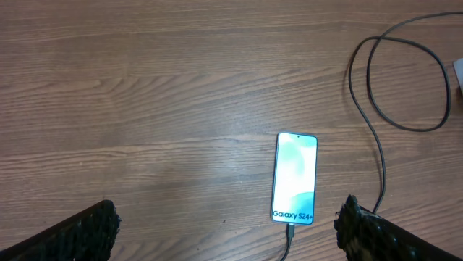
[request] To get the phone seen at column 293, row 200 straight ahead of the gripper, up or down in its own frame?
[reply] down
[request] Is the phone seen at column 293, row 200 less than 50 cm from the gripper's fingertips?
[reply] yes
